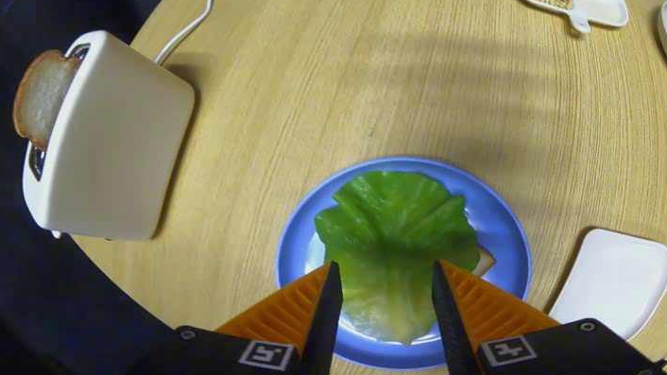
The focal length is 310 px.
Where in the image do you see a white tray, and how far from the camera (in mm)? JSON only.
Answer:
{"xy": [616, 282], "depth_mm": 182}

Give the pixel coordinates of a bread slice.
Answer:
(42, 95)

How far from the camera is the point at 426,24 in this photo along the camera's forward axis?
277 millimetres

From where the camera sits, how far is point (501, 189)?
9.38 inches

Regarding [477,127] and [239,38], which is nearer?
[477,127]

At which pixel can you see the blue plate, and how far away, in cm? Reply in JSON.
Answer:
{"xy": [503, 234], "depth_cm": 21.5}

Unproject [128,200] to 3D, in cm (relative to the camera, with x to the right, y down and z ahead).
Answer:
(-22.4, 2.6, 28.4)

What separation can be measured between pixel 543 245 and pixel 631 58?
0.261m

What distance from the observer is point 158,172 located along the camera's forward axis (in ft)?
1.040

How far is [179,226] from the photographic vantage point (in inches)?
13.58

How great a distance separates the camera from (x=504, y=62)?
244 mm

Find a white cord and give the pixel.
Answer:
[201, 17]

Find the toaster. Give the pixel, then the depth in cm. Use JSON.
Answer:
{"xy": [116, 144], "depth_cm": 25.0}

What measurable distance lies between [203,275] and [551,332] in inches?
13.48

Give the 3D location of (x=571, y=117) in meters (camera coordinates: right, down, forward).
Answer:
(0.218, -0.067, 0.217)

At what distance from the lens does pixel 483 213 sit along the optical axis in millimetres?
223

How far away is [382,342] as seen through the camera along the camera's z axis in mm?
243

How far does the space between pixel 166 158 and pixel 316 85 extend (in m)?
0.198

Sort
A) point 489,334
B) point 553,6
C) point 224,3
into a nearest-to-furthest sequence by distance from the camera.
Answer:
point 489,334 → point 553,6 → point 224,3

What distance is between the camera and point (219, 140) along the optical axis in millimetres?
341

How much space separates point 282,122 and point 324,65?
0.275ft

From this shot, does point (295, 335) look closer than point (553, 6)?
Yes
